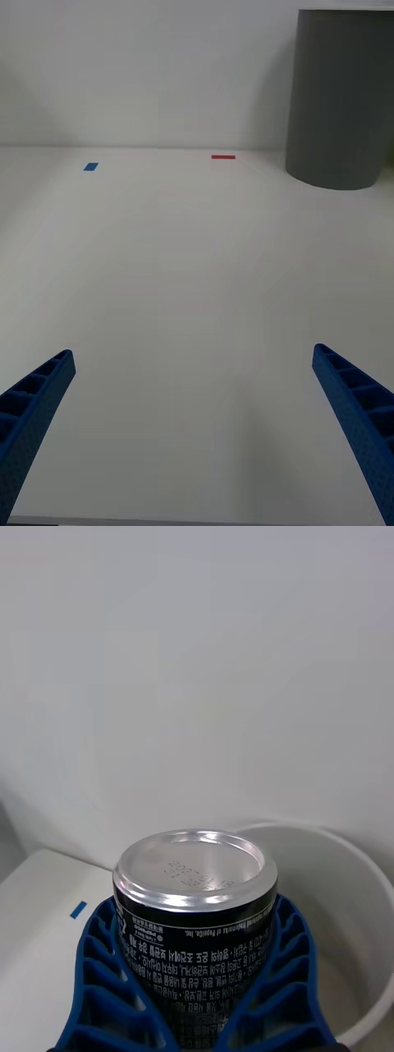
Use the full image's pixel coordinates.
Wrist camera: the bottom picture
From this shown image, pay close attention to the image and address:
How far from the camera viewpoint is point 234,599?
245 millimetres

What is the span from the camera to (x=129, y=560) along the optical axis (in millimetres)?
267

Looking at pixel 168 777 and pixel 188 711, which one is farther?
pixel 168 777

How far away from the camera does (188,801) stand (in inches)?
16.07

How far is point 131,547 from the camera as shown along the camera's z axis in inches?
10.24

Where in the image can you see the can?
(195, 920)

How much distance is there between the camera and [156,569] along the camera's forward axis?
26.0 centimetres

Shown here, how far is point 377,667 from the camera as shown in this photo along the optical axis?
223 mm

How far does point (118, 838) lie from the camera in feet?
1.835

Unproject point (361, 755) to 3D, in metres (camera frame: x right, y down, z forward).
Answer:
(0.137, -0.029, 0.262)

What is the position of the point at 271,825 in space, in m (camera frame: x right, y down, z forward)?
(0.083, 0.037, 0.348)

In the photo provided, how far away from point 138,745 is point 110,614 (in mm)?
142

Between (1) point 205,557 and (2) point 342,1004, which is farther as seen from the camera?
(2) point 342,1004

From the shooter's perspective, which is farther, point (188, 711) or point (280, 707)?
point (188, 711)

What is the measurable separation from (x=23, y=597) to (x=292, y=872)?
422mm

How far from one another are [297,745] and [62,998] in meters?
0.495

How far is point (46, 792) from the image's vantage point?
0.583 m

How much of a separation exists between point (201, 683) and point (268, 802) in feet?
0.459
